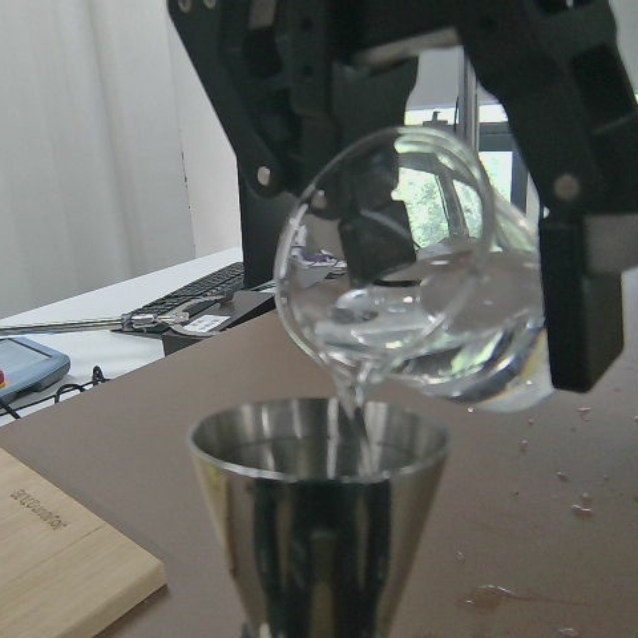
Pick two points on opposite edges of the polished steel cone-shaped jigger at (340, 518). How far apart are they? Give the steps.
Real span ~ 3.5 cm
Opposite edges: (213, 518), (425, 518)
Span in the image = 425 - 213 = 212 px
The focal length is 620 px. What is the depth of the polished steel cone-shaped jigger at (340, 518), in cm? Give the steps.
Distance = focal length * real span / span in the image = 620 * 3.5 / 212 = 10.2 cm
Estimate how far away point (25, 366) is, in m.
0.956
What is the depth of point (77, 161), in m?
2.569
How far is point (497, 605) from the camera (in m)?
0.355
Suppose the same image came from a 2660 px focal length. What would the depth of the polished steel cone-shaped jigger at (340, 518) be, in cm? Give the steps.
Distance = focal length * real span / span in the image = 2660 * 3.5 / 212 = 43.9 cm
